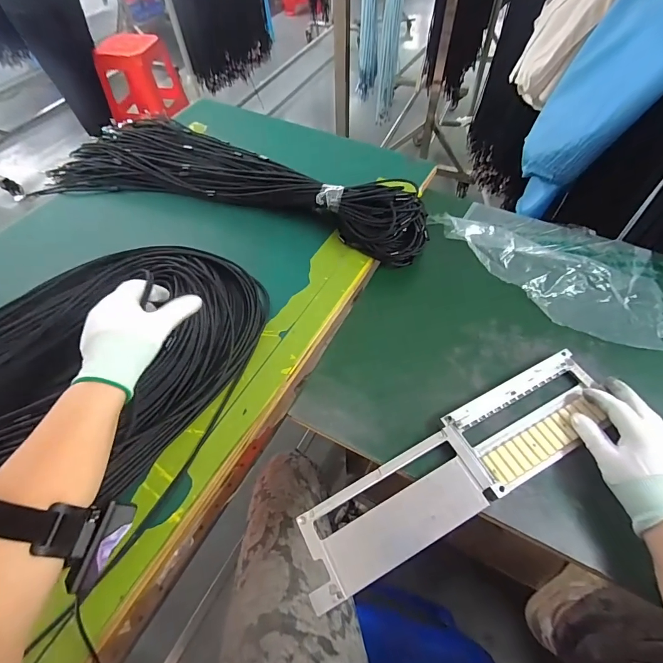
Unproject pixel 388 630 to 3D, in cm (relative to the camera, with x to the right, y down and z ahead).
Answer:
(9.8, 51.2, 63.6)

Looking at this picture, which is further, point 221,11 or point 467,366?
point 221,11

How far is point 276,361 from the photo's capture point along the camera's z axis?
1.594 feet

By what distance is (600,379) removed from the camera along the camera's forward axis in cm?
45.5

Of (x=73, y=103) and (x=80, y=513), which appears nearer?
(x=80, y=513)

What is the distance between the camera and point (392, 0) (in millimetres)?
1285

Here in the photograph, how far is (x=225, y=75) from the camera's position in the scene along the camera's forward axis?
204.8cm

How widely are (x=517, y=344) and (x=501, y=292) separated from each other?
8.8cm

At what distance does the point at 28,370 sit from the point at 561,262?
73.1cm

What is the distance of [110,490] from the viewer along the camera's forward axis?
0.376 m

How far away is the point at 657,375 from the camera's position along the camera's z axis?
471 millimetres

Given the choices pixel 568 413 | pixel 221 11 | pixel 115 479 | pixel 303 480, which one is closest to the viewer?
pixel 115 479

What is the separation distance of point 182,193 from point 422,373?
51.6cm

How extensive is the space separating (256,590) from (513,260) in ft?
1.940

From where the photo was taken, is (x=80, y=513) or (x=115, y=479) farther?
(x=115, y=479)

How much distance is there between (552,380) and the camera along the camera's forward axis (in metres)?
0.471

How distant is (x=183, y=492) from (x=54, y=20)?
95.50 inches

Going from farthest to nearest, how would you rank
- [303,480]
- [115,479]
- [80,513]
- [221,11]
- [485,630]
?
[221,11], [485,630], [303,480], [115,479], [80,513]

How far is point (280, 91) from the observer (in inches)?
95.40

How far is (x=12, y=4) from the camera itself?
5.533 ft

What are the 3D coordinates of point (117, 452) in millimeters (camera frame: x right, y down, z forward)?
(-222, 126, 385)

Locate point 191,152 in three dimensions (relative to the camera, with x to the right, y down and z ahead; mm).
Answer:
(-261, -334, 694)

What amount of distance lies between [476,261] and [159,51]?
2.343 m
